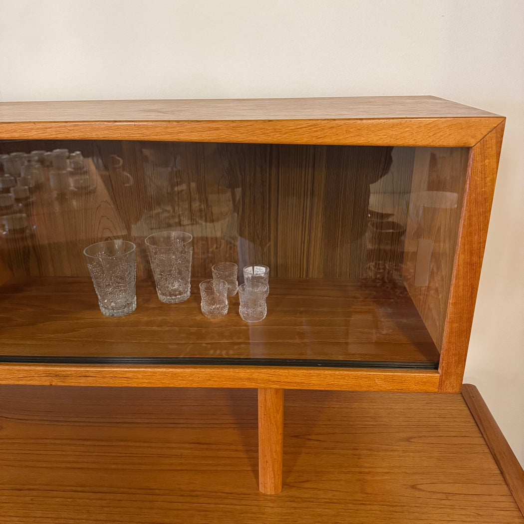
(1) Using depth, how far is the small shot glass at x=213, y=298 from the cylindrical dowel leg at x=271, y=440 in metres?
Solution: around 0.230 meters
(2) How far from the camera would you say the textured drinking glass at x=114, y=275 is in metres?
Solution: around 1.134 meters
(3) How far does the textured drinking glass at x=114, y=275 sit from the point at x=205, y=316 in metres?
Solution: around 0.159 meters
